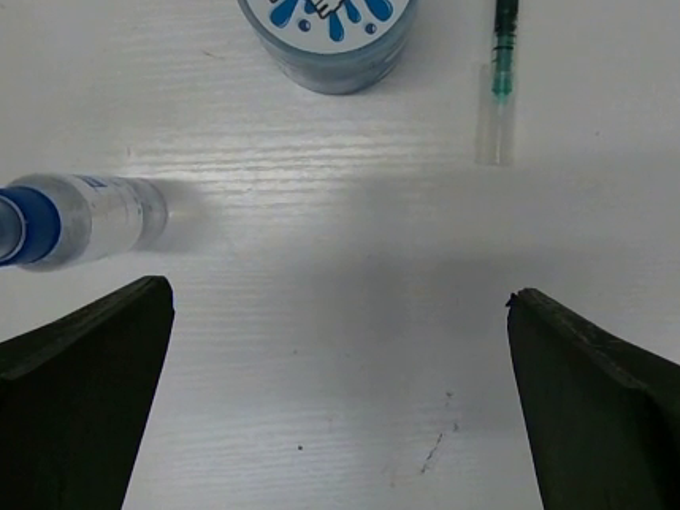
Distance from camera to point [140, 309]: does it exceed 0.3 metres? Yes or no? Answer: no
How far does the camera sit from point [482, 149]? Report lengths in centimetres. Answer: approximately 26.9 centimetres
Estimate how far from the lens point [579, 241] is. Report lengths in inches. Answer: approximately 10.7 inches
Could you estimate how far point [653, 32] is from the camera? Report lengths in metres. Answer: approximately 0.261 metres
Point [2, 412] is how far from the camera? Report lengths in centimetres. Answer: approximately 8.5 centimetres
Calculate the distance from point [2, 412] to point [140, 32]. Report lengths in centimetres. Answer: approximately 22.2 centimetres
